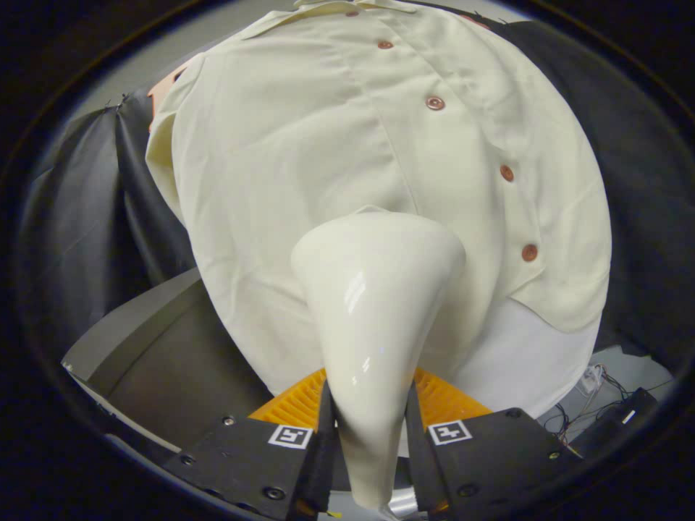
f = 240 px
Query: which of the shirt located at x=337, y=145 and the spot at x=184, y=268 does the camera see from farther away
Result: The spot at x=184, y=268
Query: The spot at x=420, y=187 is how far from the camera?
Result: 145 millimetres
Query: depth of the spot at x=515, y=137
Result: 128 millimetres
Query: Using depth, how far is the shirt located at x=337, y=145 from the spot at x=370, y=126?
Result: 27 millimetres
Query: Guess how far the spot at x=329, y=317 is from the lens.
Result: 115 millimetres
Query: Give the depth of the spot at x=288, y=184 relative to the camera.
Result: 151 millimetres
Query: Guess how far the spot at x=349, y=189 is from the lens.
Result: 149 millimetres
